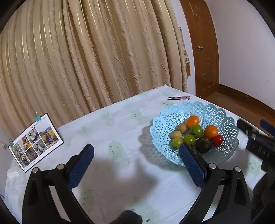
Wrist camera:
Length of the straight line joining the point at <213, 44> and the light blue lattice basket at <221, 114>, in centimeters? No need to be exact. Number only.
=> 216
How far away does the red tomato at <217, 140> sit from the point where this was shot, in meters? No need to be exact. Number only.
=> 0.18
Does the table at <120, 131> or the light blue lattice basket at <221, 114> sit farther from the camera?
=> table
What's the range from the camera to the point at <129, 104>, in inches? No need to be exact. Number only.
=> 19
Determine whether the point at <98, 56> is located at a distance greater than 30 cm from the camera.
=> Yes
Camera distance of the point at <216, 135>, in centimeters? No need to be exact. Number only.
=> 19
